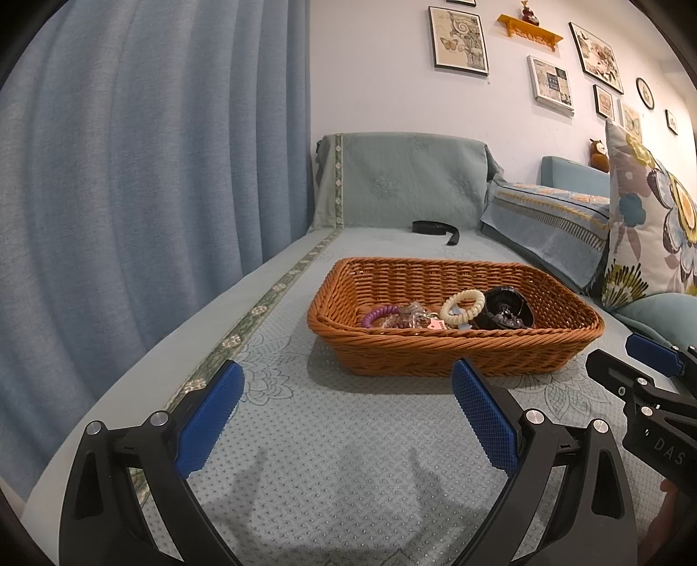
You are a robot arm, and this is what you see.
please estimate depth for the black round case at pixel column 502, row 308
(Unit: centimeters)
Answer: approximately 26.4cm
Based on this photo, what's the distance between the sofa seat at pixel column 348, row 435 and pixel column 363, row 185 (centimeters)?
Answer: approximately 108.2cm
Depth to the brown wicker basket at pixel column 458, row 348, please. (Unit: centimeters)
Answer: approximately 17.7cm
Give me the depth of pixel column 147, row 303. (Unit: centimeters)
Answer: approximately 37.8cm
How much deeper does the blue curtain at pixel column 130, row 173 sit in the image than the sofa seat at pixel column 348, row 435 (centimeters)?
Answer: approximately 12.6cm
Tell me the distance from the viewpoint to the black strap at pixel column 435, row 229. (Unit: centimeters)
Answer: approximately 98.1cm
